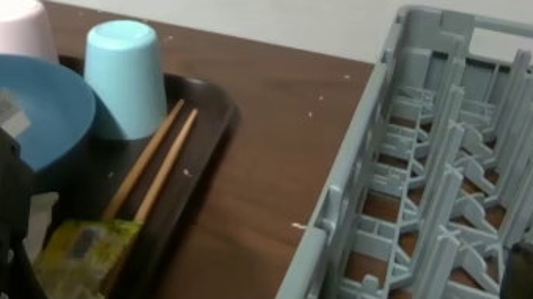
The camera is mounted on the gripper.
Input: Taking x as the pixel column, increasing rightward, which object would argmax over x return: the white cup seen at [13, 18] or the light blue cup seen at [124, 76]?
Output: the light blue cup
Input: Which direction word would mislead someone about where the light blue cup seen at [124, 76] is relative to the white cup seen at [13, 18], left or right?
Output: left
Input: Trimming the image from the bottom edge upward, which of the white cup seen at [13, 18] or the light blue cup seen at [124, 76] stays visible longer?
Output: the white cup
